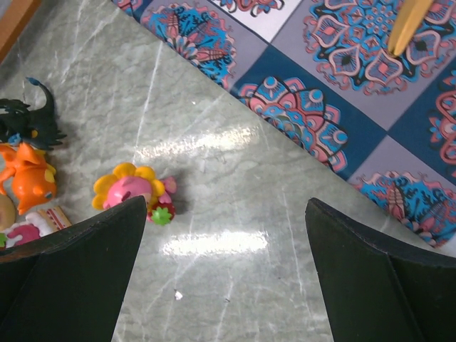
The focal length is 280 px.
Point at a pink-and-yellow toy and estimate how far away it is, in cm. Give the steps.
Position in the image: (129, 181)
Edges: (96, 181), (171, 199)
Size in pixels = √((171 - 96)² + (199 - 181)²) = 77 px
Physical size ≈ 6.2 cm
Distance = focal length × physical size / size in pixels = 280 × 6.2 / 77 = 22.5 cm
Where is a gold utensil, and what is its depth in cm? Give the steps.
Position in the image: (412, 13)
Edges: (396, 18), (416, 29)
Size in pixels = √((416 - 396)² + (29 - 18)²) = 23 px
Physical size ≈ 1.6 cm
Distance = focal length × physical size / size in pixels = 280 × 1.6 / 23 = 19.5 cm
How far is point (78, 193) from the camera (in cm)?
29.9
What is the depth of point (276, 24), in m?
0.228
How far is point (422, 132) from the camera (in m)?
0.198
